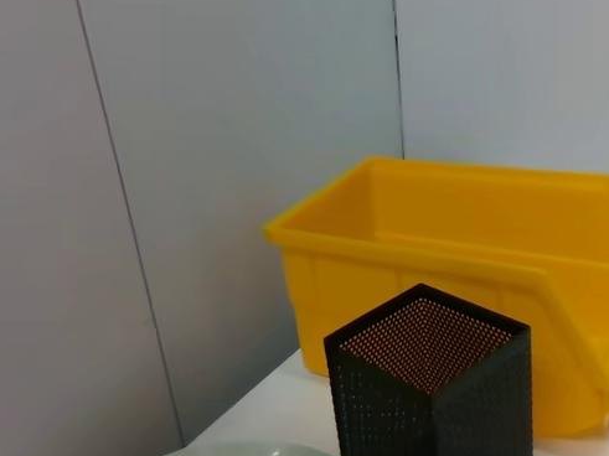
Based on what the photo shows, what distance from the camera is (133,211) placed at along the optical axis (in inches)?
19.32

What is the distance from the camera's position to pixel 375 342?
396 mm

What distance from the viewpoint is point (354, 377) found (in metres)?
0.360

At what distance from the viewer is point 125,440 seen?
507 millimetres

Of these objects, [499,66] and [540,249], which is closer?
[540,249]

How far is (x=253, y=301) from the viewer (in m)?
0.610

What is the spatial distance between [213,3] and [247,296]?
0.736 feet

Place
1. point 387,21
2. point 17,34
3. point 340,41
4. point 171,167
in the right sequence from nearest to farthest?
point 17,34, point 171,167, point 340,41, point 387,21

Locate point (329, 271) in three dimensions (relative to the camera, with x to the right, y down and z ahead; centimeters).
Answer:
(1.5, 2.7, 46.9)

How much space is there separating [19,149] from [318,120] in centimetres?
30.5

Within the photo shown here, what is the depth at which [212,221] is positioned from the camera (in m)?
0.557

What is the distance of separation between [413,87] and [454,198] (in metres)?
0.281

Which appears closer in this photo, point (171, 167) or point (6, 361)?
point (6, 361)

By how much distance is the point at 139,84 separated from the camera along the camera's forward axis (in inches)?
19.00

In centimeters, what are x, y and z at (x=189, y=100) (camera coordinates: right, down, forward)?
(-8.0, -8.8, 52.3)

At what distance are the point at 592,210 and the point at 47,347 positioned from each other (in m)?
0.354

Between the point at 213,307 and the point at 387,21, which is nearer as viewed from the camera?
the point at 213,307

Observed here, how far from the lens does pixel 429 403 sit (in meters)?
0.322

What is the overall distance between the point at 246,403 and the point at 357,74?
0.348 m

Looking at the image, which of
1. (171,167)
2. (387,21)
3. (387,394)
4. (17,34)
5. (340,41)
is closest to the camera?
(387,394)

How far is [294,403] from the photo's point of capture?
507mm

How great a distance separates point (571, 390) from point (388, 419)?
0.130 meters

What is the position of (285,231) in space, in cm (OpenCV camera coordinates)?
(-1.2, 0.2, 46.9)
